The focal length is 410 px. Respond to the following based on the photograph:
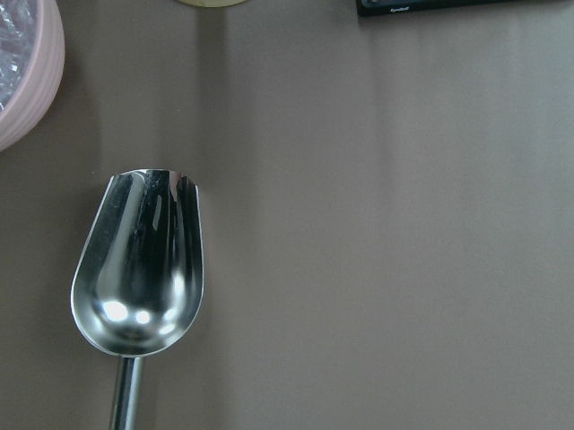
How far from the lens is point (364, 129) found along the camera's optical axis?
1.194ft

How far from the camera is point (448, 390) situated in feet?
1.189

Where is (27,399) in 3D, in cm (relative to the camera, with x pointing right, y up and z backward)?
(-22.0, -15.7, -34.8)

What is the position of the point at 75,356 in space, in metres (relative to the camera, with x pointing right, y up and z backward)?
(-0.180, -0.121, -0.351)

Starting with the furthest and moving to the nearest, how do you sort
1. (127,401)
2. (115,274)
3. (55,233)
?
(55,233) > (115,274) > (127,401)

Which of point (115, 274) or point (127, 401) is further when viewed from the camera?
point (115, 274)

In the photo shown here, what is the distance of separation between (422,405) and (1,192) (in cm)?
40.6

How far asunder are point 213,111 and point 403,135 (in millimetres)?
168

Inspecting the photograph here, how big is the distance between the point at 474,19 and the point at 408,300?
0.845 ft

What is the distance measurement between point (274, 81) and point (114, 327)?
24.0cm

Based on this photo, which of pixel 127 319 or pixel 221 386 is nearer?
pixel 127 319

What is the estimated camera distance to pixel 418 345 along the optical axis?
36.2cm

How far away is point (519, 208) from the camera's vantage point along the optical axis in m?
0.368

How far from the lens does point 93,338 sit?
30.6cm

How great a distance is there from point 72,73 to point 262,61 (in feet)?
0.536

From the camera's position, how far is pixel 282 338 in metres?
0.358

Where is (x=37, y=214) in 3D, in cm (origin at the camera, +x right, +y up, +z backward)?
(-21.3, -0.1, -35.1)

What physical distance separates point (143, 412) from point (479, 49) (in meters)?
0.432

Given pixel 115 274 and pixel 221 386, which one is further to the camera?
pixel 221 386

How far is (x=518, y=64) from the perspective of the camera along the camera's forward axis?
37.0cm

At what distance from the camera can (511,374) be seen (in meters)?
0.365

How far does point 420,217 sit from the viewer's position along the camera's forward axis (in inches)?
14.34

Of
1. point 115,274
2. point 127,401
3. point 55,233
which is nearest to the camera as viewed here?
point 127,401
